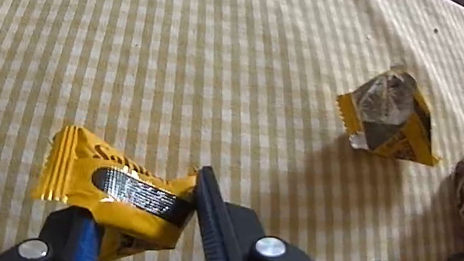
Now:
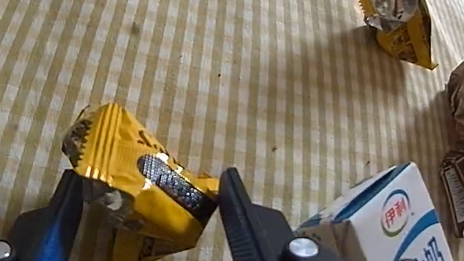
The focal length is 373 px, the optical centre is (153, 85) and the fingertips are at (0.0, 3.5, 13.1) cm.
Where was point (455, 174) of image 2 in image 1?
out of view
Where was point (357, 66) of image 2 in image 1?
[342, 187]
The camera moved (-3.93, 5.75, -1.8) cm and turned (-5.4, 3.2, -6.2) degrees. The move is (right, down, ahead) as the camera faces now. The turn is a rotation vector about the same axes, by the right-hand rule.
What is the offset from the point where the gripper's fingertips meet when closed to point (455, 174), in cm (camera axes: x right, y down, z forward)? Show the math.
Match in image 1: out of view, so can't triangulate
Depth by eye ≈ 17.0 cm
Right of the camera ≈ 18.8 cm
Down from the camera ≈ 5.6 cm
Offset = (right, down, depth) − fingertips = (18.8, 5.6, 17.0) − (0.0, 3.5, 13.1) = (18.8, 2.1, 3.9) cm
Would the fingertips close on that exact spot? no
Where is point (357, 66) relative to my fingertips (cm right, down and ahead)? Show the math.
Match in image 1: (342, 187)
Lens distortion: too large to triangulate
Depth by eye ≈ 19.9 cm
Right of the camera ≈ 12.2 cm
Down from the camera ≈ -1.1 cm
Offset = (right, down, depth) − fingertips = (12.2, -1.1, 19.9) − (0.0, 3.5, 13.1) = (12.2, -4.6, 6.8) cm
Would the fingertips close on that exact spot? no
